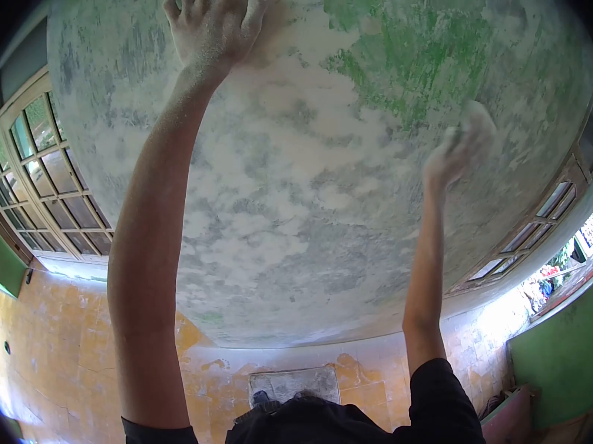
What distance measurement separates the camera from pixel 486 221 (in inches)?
20.43

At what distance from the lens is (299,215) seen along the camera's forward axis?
440 mm

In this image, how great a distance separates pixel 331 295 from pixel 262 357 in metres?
1.162

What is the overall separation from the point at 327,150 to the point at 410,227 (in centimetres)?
31.0

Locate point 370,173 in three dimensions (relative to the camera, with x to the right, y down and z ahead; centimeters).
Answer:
(12.5, -8.4, 37.0)

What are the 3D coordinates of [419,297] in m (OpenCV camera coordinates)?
(0.214, 0.129, 0.338)

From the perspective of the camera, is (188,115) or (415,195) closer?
(188,115)

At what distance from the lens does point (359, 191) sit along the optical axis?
1.316 feet

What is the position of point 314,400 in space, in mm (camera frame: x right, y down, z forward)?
(50, 523, 517)

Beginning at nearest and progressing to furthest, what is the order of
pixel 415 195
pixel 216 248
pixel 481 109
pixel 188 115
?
pixel 188 115 → pixel 481 109 → pixel 415 195 → pixel 216 248

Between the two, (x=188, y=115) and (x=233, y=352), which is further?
(x=233, y=352)

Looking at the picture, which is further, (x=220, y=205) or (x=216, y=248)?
(x=216, y=248)

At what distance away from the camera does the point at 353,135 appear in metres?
0.311

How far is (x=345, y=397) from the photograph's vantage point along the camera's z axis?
1350 millimetres

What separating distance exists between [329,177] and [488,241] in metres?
0.721

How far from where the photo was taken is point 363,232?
502 millimetres

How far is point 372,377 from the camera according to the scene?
1456 mm

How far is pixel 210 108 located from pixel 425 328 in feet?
1.523

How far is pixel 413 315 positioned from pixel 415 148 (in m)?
0.289

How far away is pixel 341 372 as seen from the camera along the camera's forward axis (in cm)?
150.0

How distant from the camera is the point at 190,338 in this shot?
58.85 inches

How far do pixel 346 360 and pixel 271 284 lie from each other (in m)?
1.417

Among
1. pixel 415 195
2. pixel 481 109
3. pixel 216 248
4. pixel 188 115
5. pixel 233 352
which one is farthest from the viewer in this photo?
pixel 233 352
